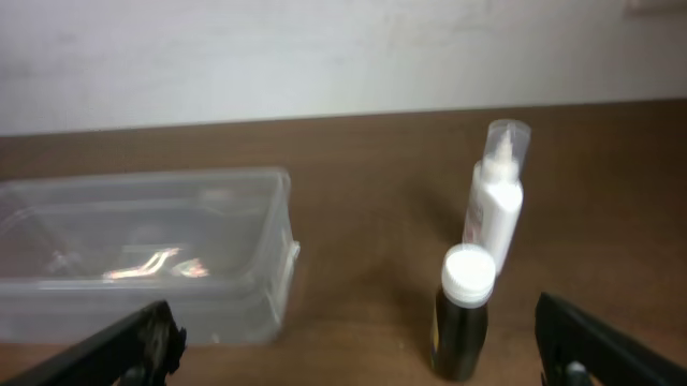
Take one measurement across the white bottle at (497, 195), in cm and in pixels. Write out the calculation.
Actual size ≈ 4.0 cm
Edges: (471, 191), (522, 199)
Size in pixels = sqrt((522 - 471)^2 + (199 - 191)^2) = 52 px
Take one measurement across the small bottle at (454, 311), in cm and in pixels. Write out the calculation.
Actual size ≈ 3.1 cm
Edges: (435, 308), (486, 316)
Size in pixels = sqrt((486 - 435)^2 + (316 - 308)^2) = 52 px
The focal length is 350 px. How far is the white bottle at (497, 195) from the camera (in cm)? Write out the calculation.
Depth = focal length * actual size / size in pixels = 350 * 4.0 / 52 = 26.9 cm
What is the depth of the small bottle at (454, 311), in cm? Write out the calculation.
Depth = focal length * actual size / size in pixels = 350 * 3.1 / 52 = 20.9 cm
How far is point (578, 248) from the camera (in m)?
0.342
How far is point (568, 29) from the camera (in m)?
0.510
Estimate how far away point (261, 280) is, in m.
0.253
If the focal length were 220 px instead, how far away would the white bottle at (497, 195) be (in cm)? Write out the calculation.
Depth = focal length * actual size / size in pixels = 220 * 4.0 / 52 = 16.9 cm
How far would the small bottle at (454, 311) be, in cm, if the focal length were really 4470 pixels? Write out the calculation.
Depth = focal length * actual size / size in pixels = 4470 * 3.1 / 52 = 266.5 cm
